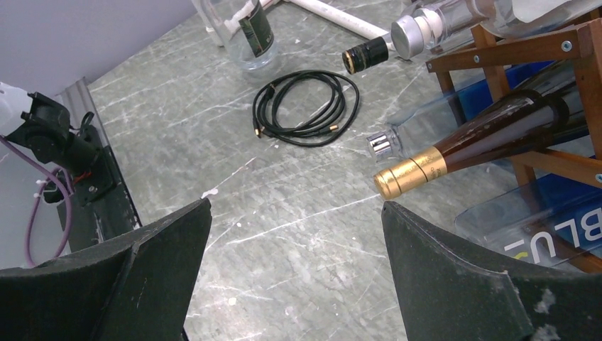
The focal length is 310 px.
which is deeper the rack located at column 511, row 50 or the spot at column 348, row 209
Answer: the spot at column 348, row 209
i need the depth for the wine bottle located at column 497, row 131
A rough figure will do. Write numbers in words.
Answer: twenty-seven centimetres
Tell me the distance between the camera and the spot at column 339, row 259. A rough figure will do. Write numbers in words.
Answer: forty centimetres
How far from the camera would you say the spot at column 135, row 39 is? A rough figure will do. Write numbers in words.
Answer: seventy-seven centimetres
